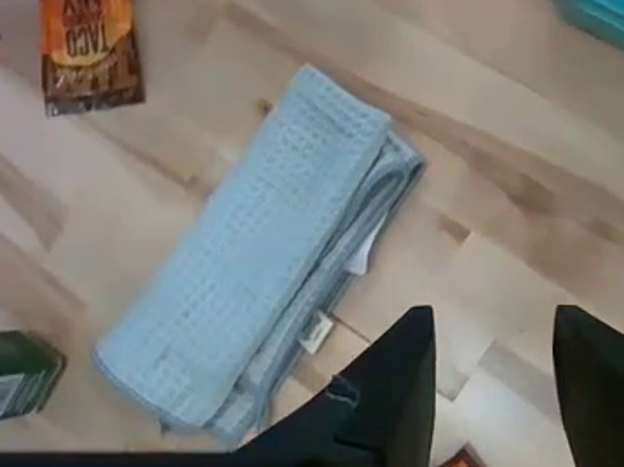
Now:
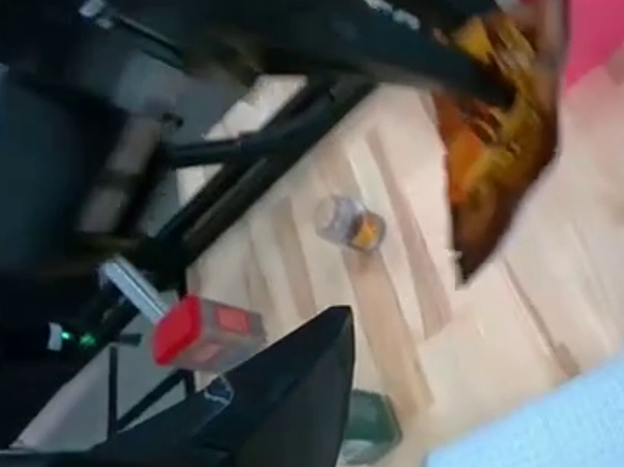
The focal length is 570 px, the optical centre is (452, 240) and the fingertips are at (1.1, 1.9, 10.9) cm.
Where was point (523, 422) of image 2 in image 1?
[181, 259]
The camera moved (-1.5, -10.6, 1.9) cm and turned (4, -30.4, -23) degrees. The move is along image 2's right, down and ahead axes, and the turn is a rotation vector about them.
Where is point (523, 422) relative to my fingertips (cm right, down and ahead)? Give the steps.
In image 1: (181, 259)
Lens distortion: small
Without the rotation = (181, 259) rotated by (-4, 30.4, 23) degrees = (499, 255)
Parallax in y = 255 - 422 = -167 px
Pixels from centre = 255 - 240 = 15 px
Depth = (focal length * move down - pixels from centre * move ahead) / parallax = (570 * (-10.6) - 15 * 1.9) / (-167) = (-6042 - 28.5) / (-167) = -6070.5 / (-167) = 36.4 cm
Right of the camera = (x - centre x) * depth / focal length = (523 - 452) * 36.4 / 570 = 4.5 cm
Down from the camera = (y - centre y) * depth / focal length = (422 - 240) * 36.4 / 570 = 11.6 cm
Offset = (right, down, depth) - fingertips = (4.5, 11.6, 36.4) - (1.1, 1.9, 10.9) = (3.4, 9.7, 25.5) cm
Between the fingers? no
